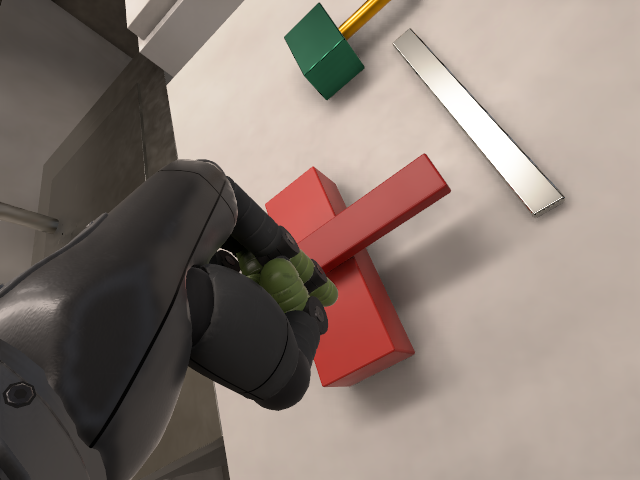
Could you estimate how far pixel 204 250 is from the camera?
0.11m

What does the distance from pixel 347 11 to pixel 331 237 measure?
1.158 feet

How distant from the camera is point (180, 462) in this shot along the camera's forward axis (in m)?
0.66

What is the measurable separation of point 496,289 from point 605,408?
0.10m

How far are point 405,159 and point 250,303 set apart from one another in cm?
30.2

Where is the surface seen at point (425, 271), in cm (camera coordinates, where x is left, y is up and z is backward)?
(-9.3, -2.8, -32.1)

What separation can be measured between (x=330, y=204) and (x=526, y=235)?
166 millimetres

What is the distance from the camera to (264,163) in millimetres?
490

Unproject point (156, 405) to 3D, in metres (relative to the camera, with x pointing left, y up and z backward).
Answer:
(0.034, -0.034, -0.076)

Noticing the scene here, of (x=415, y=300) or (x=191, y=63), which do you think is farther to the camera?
(x=191, y=63)

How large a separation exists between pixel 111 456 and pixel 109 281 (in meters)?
0.03

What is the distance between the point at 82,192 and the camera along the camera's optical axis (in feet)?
3.99

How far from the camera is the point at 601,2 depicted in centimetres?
30.6

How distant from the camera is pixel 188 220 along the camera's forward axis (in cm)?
10.4

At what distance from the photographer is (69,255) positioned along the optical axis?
0.08 meters

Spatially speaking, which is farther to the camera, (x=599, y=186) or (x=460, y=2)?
(x=460, y=2)

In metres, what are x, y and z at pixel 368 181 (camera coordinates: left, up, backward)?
(-0.051, 0.062, -0.385)

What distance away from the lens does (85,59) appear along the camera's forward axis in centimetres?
244.2

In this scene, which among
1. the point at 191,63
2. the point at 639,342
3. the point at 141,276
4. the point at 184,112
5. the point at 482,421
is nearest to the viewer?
the point at 141,276

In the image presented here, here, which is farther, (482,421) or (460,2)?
(460,2)

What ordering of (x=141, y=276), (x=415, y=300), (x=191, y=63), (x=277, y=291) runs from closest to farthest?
1. (x=141, y=276)
2. (x=277, y=291)
3. (x=415, y=300)
4. (x=191, y=63)

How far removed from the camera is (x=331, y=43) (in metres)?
0.41

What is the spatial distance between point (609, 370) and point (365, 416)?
179 millimetres
